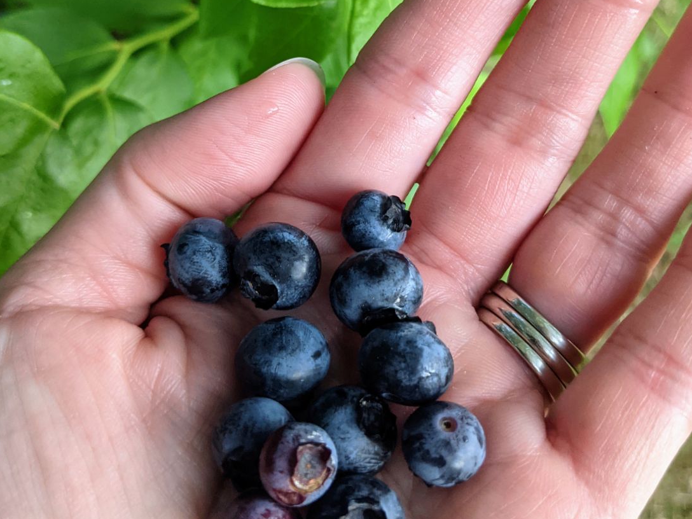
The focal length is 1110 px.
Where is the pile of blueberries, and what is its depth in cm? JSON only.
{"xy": [337, 420], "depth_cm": 16.6}
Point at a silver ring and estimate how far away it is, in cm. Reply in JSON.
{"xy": [532, 338], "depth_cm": 18.8}
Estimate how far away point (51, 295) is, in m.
0.174
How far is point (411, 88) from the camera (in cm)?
20.3
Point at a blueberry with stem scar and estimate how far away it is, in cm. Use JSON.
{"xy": [297, 463], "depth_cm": 15.7}
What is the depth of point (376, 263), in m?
0.176
